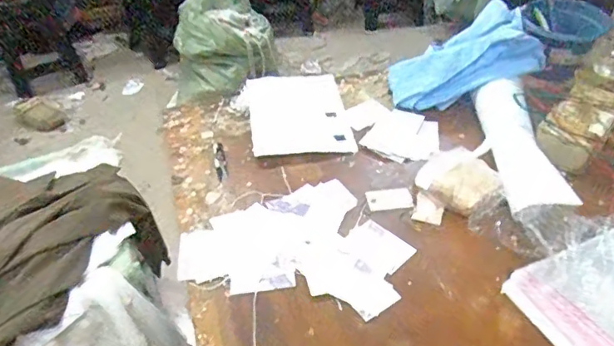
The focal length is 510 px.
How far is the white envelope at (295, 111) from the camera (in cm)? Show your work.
Opposite edges: (250, 126), (351, 127)
True size: about 21.9 cm
Apparent size = sqrt((351 - 250)^2 + (127 - 126)^2) = 101 px
Distance = focal length * true size / apparent size = 510 * 21.9 / 101 = 110.6 cm
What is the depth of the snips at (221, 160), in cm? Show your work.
Opposite edges: (216, 142), (222, 182)
True size: about 8.0 cm
Apparent size = sqrt((222 - 216)^2 + (182 - 142)^2) = 40 px
Distance = focal length * true size / apparent size = 510 * 8.0 / 40 = 102.0 cm
